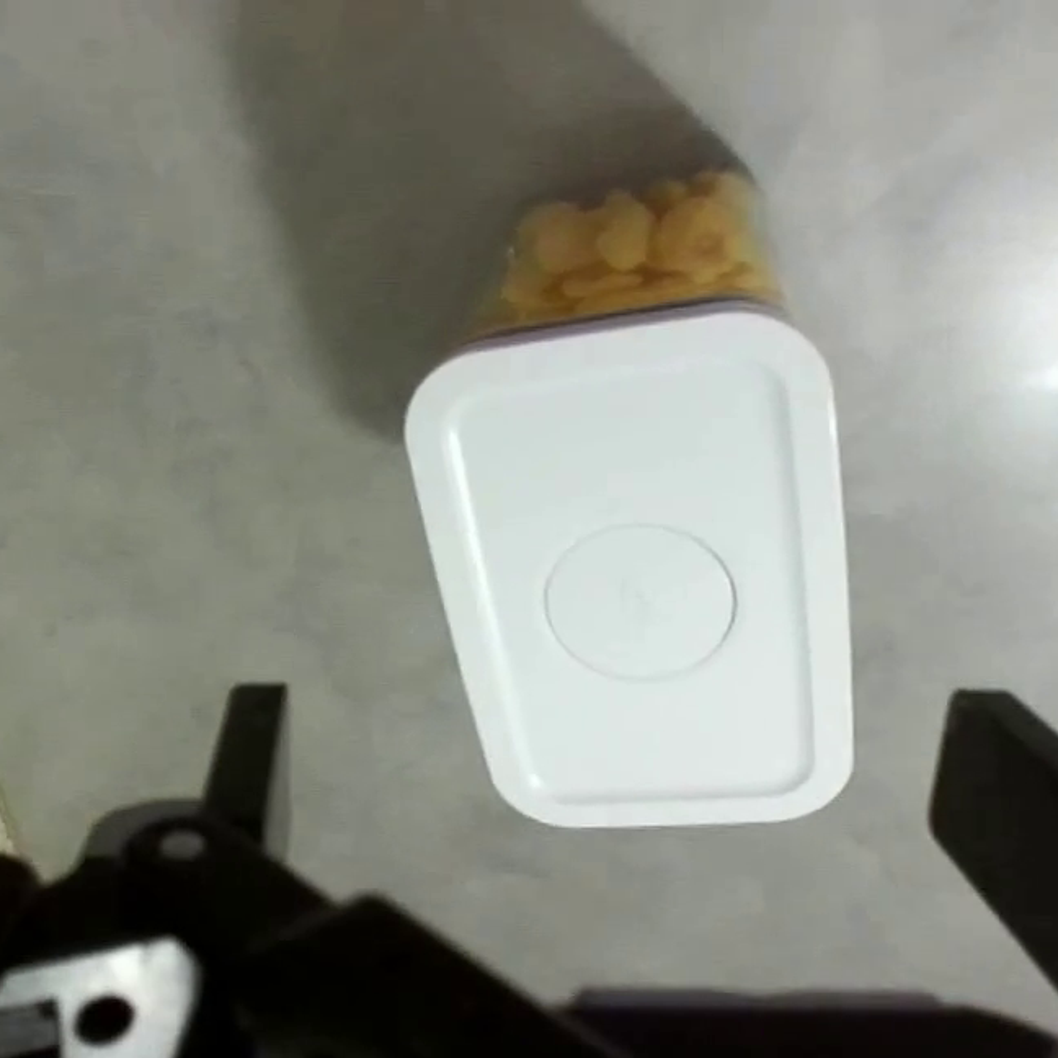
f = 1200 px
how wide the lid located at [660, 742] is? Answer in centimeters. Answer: about 10.7 centimeters
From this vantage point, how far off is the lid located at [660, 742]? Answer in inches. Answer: about 13.7 inches
